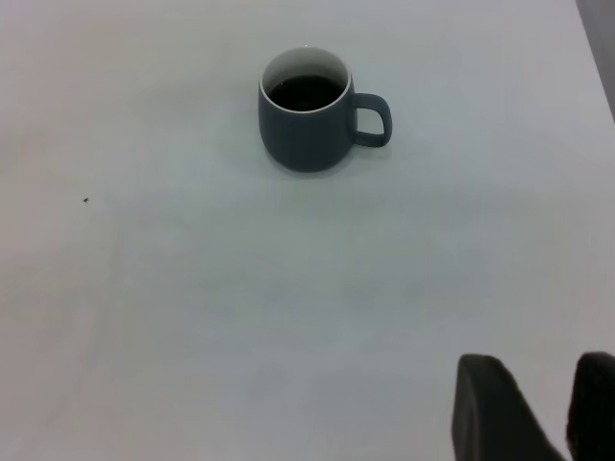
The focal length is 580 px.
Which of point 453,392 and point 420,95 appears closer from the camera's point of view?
point 453,392

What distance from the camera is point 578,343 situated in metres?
0.48

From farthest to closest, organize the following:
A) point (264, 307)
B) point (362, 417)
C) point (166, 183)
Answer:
point (166, 183), point (264, 307), point (362, 417)

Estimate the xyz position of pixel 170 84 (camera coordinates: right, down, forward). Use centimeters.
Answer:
(-14.1, -16.2, 63.0)

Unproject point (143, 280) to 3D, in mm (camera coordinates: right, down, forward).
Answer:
(-140, 40, 518)

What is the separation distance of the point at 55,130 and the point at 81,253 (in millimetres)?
151

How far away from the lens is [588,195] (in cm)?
55.3

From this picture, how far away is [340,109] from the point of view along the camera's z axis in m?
0.51

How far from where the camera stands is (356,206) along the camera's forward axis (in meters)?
0.55

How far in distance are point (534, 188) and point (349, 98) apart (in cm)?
19.9

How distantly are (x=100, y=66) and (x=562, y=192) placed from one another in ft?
1.63

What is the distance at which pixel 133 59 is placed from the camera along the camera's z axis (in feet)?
2.13

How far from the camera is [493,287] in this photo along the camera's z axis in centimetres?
50.9

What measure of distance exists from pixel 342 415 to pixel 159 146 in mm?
318

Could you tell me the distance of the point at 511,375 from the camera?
1.551 ft

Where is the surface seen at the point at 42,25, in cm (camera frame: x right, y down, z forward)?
(-29.8, -24.2, 67.7)

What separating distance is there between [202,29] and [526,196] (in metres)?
0.40

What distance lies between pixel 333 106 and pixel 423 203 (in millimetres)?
130

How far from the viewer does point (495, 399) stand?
10.3 centimetres

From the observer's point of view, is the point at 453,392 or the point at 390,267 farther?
the point at 390,267

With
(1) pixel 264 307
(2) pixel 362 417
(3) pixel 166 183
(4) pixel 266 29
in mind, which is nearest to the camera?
(2) pixel 362 417

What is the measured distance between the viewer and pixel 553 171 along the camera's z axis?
0.57 meters

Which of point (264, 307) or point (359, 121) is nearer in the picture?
point (264, 307)
